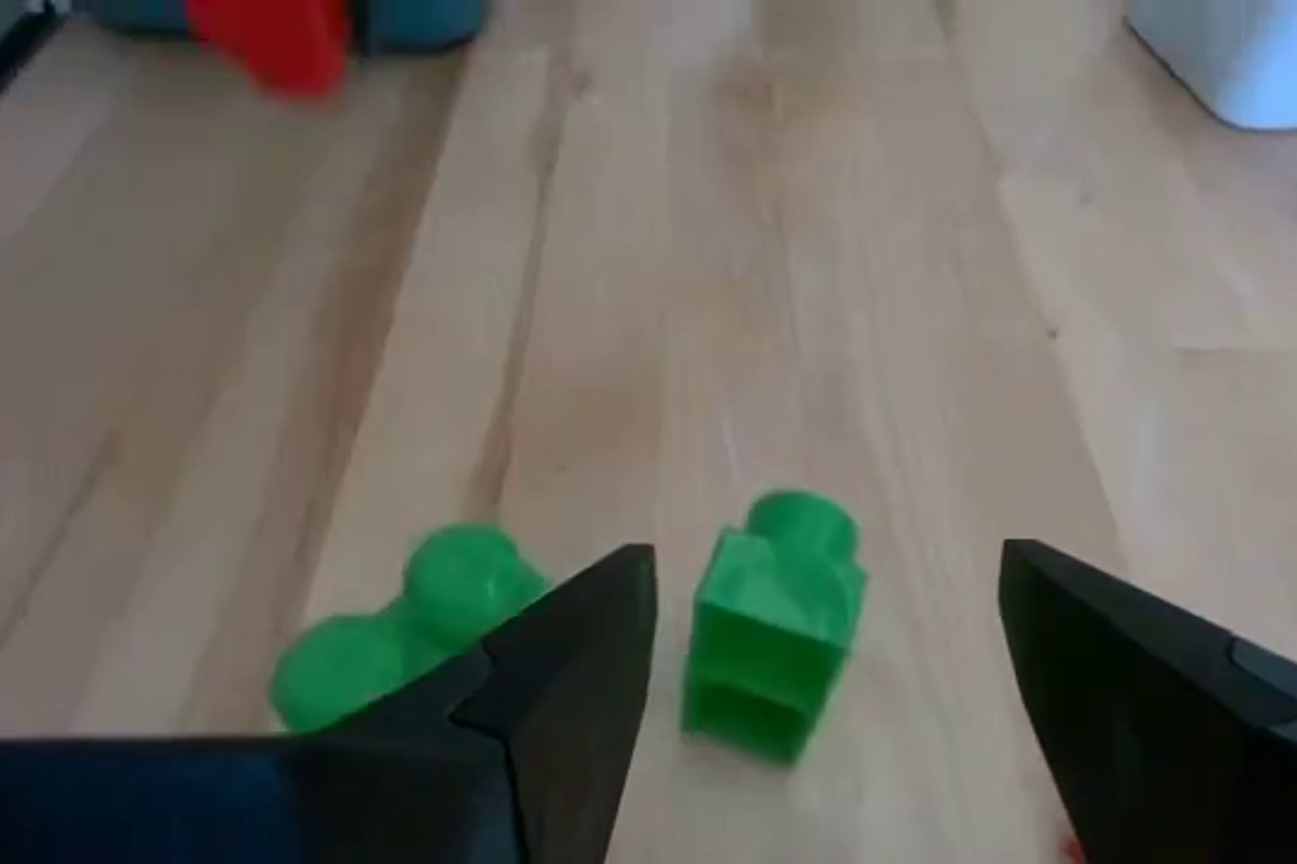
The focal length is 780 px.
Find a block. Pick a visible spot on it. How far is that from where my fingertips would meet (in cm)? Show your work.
Where the fingertips would meet: pixel (830, 572), depth ≈ 10.9 cm
Block: pixel (783, 586), depth ≈ 15.5 cm
Forward = object depth − fingertip depth = 15.5 − 10.9 = 4.6 cm
Right of the fingertips ≈ -0.5 cm
Down from the fingertips ≈ 1.1 cm
Distance = √(forward² + right² + down²) = √(4.6² + (-0.5)² + 1.1²) = 4.8 cm
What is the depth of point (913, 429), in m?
0.257
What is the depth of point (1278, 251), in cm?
32.5
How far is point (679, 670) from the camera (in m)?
0.206
